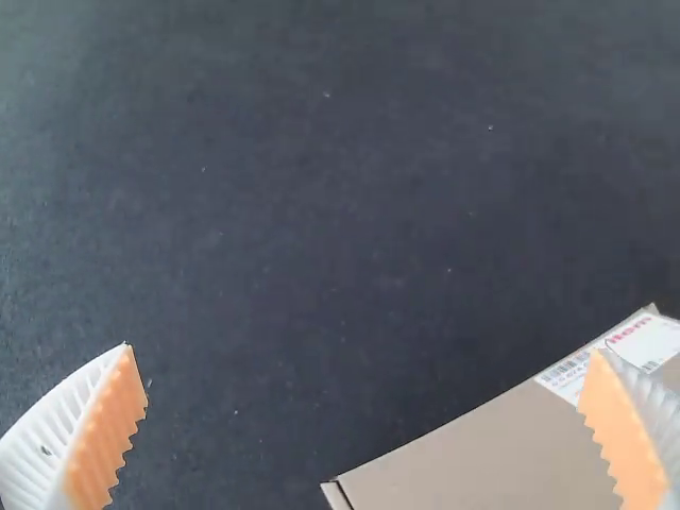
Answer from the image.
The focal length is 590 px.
Work out how far the spot at (379, 388) is from the camera's viewpoint. A rough figure will do. -> Looks like 13 inches.
Could you estimate how far the box lid at (510, 458) is from the camera? A rough figure will do. -> I'd estimate 9 inches.
So how far away from us is the spot at (614, 155) in this picture? A rough figure will do. -> The spot at (614, 155) sits about 16 inches away.
